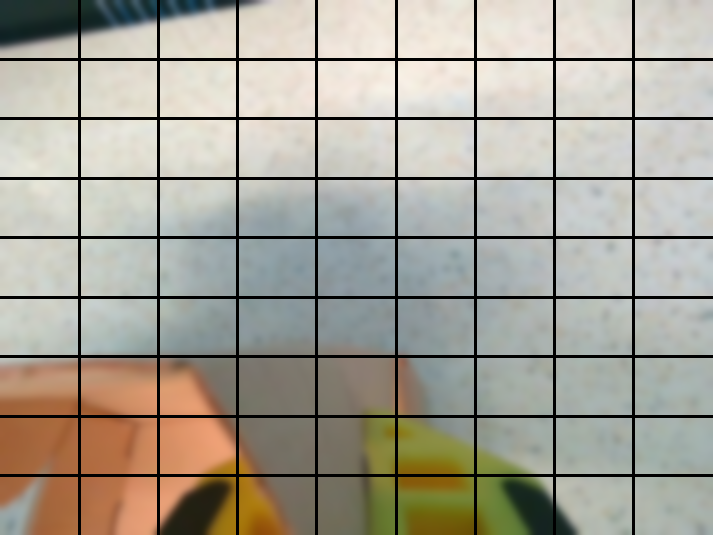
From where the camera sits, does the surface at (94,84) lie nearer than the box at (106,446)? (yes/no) no
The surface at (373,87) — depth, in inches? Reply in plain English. 11.6 inches or so.
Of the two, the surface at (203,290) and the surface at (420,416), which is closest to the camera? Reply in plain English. Closer: the surface at (420,416)
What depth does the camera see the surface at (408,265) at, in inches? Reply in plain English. It's about 8.9 inches away.
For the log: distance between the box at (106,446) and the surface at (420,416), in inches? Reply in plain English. Around 5.3 inches, point to point.
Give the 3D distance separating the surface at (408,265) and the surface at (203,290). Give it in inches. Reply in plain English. My estimate is 4.6 inches.
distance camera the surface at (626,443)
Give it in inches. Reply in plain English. Roughly 6.6 inches from the viewpoint.
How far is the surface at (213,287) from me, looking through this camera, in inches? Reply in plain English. 9.8 inches or so.
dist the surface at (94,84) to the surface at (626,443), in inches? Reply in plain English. I'd say 18.2 inches.
